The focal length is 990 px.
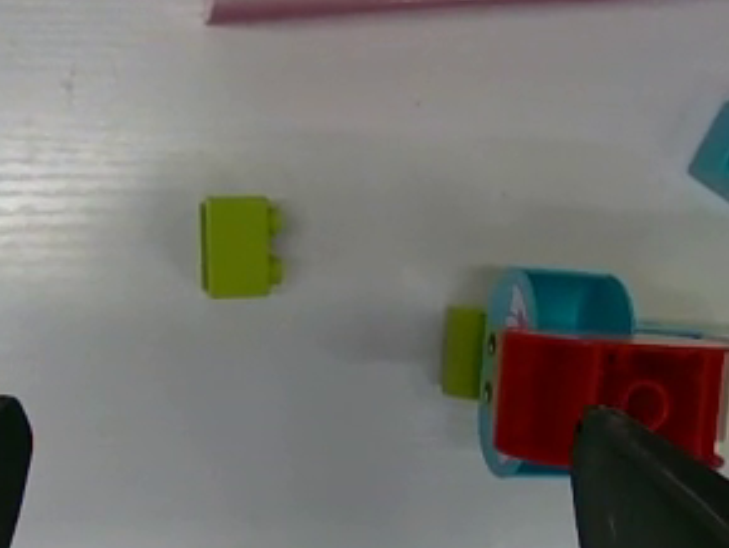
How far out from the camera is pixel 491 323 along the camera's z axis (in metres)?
0.310

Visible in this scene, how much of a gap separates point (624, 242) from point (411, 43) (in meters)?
0.108

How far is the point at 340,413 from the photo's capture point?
349mm

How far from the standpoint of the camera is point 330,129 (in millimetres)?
343

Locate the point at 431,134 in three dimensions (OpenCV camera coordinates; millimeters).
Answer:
(23, -49, 352)

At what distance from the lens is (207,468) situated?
1.110 ft

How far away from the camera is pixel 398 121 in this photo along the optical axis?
349mm

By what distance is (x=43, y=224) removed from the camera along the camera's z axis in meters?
0.322

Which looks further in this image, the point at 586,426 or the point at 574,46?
the point at 574,46

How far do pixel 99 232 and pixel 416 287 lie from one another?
111mm

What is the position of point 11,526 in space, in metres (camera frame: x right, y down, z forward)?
(-0.051, 0.037, 0.139)

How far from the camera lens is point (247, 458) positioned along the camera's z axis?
0.341 m

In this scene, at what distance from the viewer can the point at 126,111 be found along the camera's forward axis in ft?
1.074

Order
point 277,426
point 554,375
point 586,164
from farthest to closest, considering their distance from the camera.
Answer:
point 586,164 → point 277,426 → point 554,375

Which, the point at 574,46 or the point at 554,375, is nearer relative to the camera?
the point at 554,375

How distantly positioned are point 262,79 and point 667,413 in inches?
6.85

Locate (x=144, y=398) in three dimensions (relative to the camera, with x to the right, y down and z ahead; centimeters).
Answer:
(-7.5, 4.2, 33.2)

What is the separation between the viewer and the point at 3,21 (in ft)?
1.040

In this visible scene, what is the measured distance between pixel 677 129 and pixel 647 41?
0.113 ft

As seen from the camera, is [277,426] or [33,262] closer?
[33,262]

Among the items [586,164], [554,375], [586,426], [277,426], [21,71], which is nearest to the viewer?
[586,426]

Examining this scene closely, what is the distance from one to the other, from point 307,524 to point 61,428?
0.092 m

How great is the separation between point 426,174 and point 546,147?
0.046m
